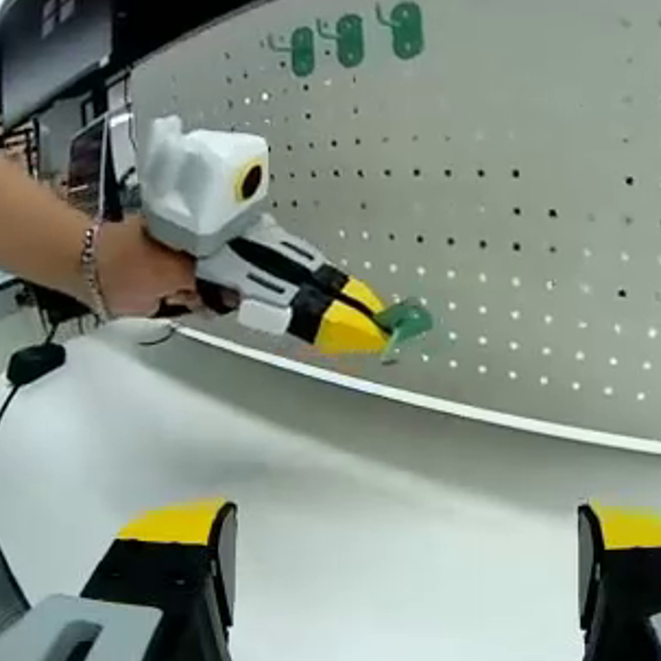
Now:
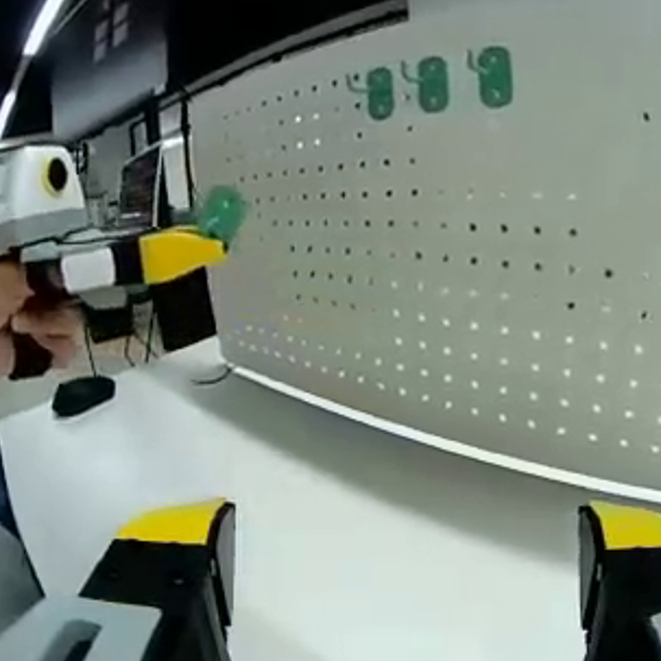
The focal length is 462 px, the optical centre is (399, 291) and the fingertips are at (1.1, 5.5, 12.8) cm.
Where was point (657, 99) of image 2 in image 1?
[600, 42]
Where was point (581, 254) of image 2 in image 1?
[523, 195]
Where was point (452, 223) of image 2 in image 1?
[396, 170]
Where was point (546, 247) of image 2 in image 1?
[489, 190]
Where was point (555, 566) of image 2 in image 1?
[501, 510]
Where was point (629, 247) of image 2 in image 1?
[571, 188]
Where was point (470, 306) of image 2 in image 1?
[416, 251]
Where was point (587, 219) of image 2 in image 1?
[529, 160]
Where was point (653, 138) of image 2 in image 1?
[596, 80]
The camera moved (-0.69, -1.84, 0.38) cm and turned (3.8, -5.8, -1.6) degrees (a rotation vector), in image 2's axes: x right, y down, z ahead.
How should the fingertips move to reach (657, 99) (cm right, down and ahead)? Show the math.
Match in image 1: (600, 42)
Lens distortion: too large to triangulate
Depth: about 23.8 cm
Right of the camera: about 16.2 cm
Down from the camera: about -12.0 cm
Offset = (right, down, depth) - fingertips = (16.2, -12.0, 23.8) - (1.1, 5.5, 12.8) = (15.1, -17.5, 11.0) cm
Would closing now pinch that exact spot? no
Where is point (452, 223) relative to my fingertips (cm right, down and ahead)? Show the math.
Match in image 1: (396, 170)
Lens distortion: too large to triangulate
Depth: about 35.1 cm
Right of the camera = (x - centre x) * depth / focal length = (452 - 399) * 35.1 / 462 = 4.0 cm
Down from the camera = (y - centre y) * depth / focal length = (223 - 291) * 35.1 / 462 = -5.2 cm
Offset = (right, down, depth) - fingertips = (4.0, -5.2, 35.1) - (1.1, 5.5, 12.8) = (2.9, -10.7, 22.3) cm
Would closing now pinch that exact spot? no
